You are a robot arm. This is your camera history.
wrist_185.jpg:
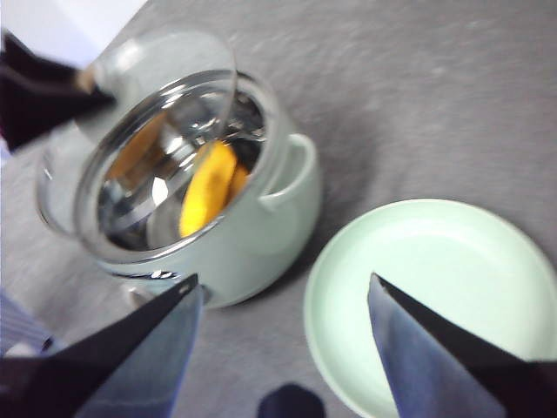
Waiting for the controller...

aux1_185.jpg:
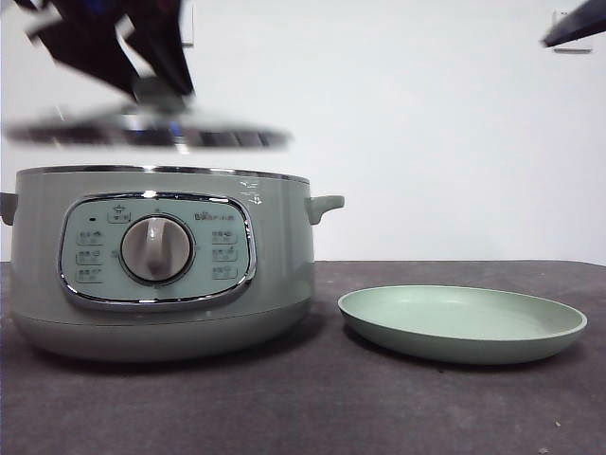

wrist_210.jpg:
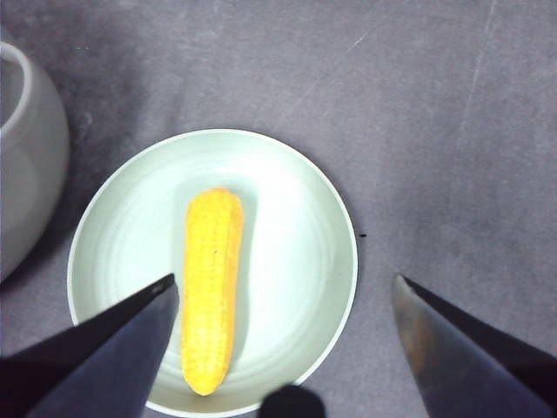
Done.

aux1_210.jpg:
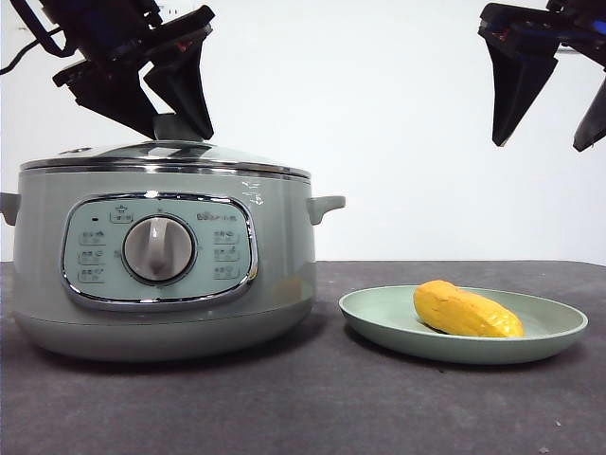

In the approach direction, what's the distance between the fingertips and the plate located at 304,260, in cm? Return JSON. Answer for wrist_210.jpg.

{"estimate_cm": 14.7}

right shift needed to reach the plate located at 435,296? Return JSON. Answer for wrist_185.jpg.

{"estimate": true}

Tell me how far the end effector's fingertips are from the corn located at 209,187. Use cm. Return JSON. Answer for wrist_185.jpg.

{"estimate_cm": 30.3}

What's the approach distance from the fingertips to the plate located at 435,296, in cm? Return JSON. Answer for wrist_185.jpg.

{"estimate_cm": 17.7}

